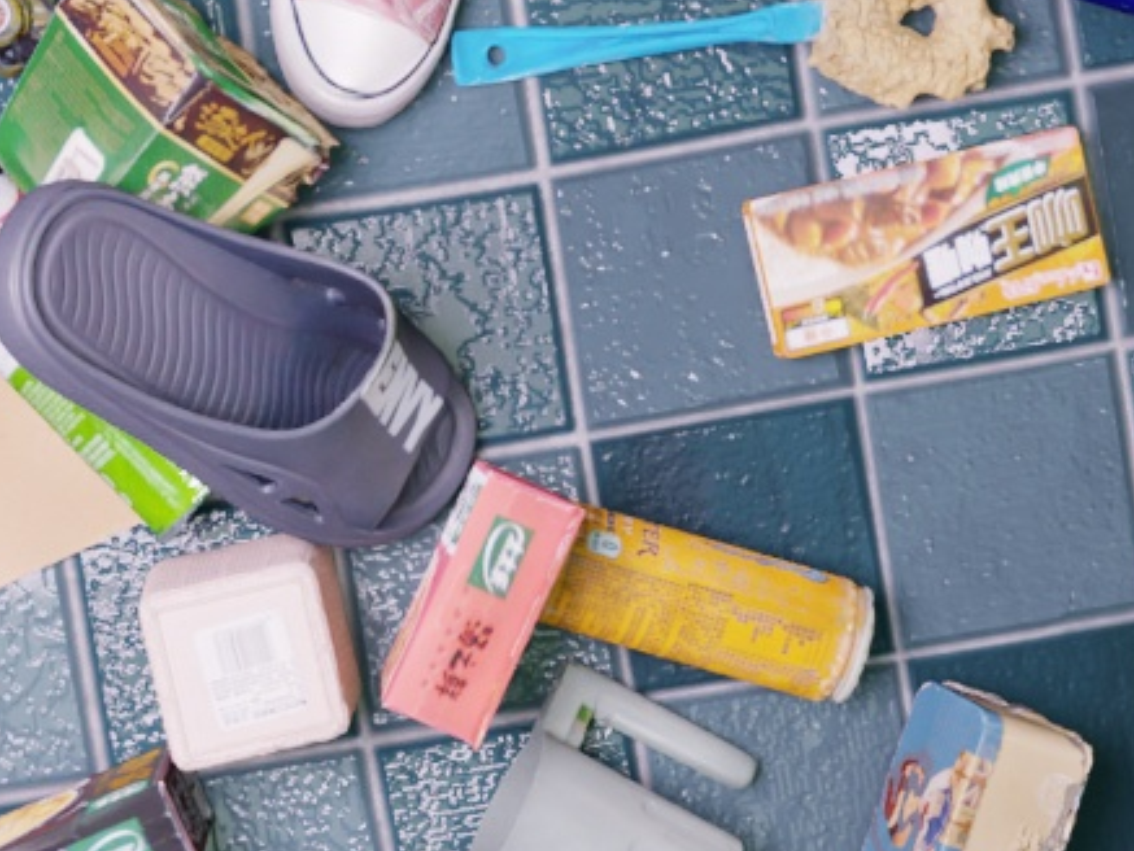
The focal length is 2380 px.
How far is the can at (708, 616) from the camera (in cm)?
108.3
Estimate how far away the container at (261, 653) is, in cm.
106.2
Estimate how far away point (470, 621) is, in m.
1.029
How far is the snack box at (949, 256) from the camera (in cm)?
109.5
